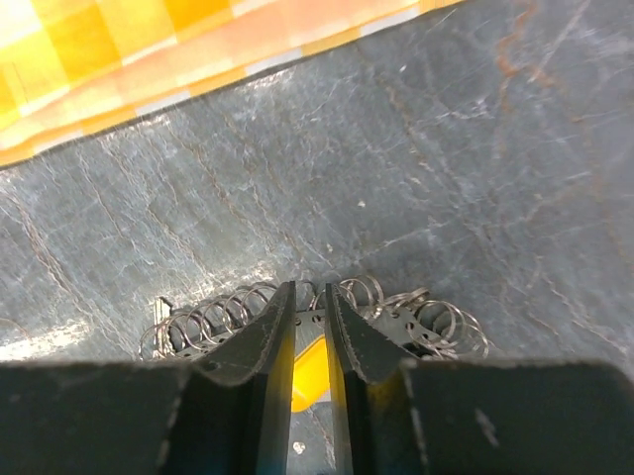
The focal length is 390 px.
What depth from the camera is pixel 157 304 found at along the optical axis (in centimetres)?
19.4

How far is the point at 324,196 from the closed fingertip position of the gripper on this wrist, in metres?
0.053

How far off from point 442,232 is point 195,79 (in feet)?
0.433

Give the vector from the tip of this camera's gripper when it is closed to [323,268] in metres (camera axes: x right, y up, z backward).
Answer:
(0.006, 0.006, -0.040)

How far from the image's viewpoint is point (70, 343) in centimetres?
19.9

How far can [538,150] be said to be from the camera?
0.177 metres

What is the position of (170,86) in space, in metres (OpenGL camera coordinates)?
(-0.063, 0.067, -0.169)

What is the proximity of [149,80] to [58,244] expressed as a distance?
0.303ft

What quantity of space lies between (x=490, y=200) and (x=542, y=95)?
51 millimetres

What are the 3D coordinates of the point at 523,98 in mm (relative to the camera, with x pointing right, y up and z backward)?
(93, 63, -172)

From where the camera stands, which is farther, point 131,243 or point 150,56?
point 131,243

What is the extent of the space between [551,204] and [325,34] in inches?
5.10

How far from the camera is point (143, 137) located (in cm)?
17.8

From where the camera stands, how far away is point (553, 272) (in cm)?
18.7

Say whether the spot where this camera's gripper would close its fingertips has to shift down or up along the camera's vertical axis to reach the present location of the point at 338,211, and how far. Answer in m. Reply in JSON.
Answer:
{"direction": "up", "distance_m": 0.034}

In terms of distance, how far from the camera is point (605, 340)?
194 millimetres

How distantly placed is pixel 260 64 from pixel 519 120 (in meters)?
0.119

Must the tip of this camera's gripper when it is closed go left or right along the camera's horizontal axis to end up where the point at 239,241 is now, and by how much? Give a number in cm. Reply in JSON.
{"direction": "left", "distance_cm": 3.5}

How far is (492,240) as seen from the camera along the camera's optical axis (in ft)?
0.607

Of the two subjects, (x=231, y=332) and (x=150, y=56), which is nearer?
(x=150, y=56)

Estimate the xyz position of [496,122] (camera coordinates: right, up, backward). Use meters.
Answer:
(0.082, 0.053, -0.174)

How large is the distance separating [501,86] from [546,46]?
0.97 inches

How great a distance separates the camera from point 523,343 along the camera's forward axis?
195 millimetres

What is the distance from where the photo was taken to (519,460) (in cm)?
2.9
